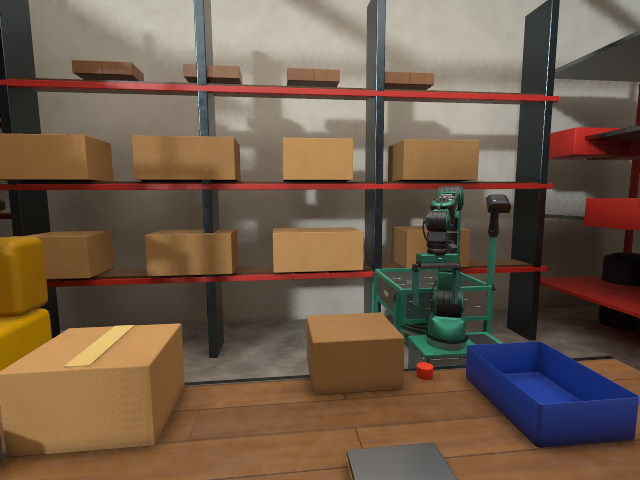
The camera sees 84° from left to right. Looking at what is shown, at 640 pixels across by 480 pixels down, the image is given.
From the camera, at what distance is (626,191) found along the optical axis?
14.799 feet

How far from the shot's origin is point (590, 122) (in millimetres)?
4344

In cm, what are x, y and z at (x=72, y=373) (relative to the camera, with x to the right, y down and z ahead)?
(-60.3, 32.5, 86.7)

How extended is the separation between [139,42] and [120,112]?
2.421 ft

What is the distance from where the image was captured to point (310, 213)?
4075 mm

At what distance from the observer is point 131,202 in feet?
12.583

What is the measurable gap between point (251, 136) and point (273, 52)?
3.014 ft

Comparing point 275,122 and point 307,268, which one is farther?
point 275,122

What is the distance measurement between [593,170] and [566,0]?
2.011m

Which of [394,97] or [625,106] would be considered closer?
[394,97]

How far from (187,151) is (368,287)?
203.3 centimetres

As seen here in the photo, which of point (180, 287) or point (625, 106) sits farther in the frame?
point (625, 106)

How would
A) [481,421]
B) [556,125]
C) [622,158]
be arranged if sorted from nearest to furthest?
[481,421] → [622,158] → [556,125]

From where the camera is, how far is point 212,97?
3.160 metres

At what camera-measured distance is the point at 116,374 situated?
880mm

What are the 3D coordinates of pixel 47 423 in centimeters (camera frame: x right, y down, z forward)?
(-66.9, 45.1, 87.4)

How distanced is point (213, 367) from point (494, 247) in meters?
2.420

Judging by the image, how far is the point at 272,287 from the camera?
13.533 feet

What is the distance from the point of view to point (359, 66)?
12.947 feet

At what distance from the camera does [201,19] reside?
2.857m

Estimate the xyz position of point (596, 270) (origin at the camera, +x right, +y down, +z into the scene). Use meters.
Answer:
(3.568, 0.394, 4.594)

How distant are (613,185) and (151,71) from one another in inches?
220.70

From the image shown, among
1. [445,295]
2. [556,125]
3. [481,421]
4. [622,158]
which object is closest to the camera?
[481,421]
